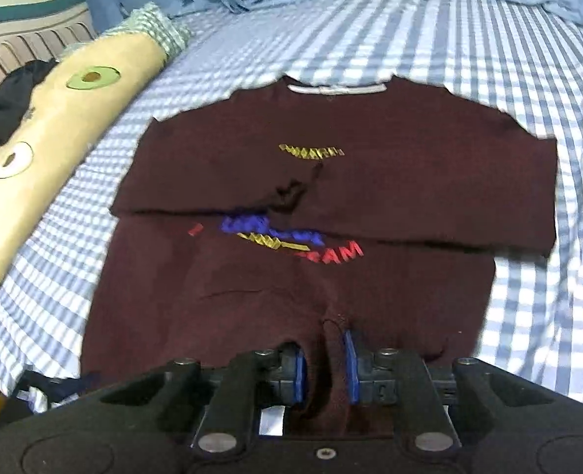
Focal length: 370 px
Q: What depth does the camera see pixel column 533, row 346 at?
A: Approximately 10.6 inches.
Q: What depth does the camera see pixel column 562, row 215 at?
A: Approximately 13.2 inches.
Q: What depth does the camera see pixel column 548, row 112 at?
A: Approximately 17.7 inches.
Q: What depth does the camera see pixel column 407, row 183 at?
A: Approximately 16.5 inches.
